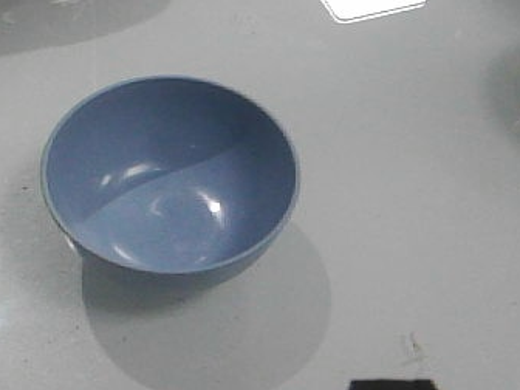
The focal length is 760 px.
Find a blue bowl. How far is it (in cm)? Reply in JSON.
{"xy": [169, 174], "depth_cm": 45.6}
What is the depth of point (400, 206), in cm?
45.1
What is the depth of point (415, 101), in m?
0.501
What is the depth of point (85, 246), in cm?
36.5
